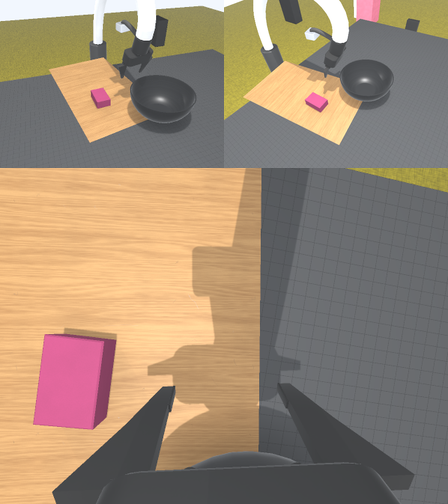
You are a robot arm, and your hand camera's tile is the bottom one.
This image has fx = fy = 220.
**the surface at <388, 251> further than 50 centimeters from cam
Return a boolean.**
false

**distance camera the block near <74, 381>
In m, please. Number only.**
0.170

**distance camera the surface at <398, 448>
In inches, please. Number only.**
9.0

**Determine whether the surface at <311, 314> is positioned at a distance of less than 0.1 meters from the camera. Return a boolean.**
false

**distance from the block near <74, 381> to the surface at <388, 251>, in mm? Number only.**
305

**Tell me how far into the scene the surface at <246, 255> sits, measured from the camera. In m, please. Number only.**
0.208

